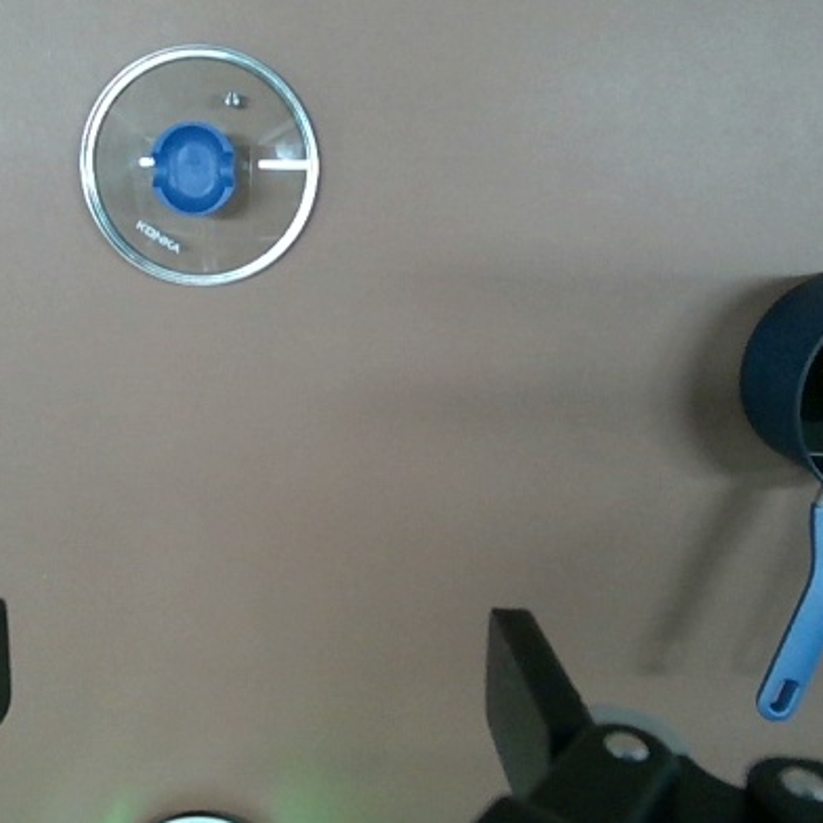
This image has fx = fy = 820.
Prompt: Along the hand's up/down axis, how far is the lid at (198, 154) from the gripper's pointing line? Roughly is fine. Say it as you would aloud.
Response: sixteen centimetres up

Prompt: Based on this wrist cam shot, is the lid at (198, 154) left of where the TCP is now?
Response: yes

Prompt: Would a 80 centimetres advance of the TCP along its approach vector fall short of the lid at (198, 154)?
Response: no

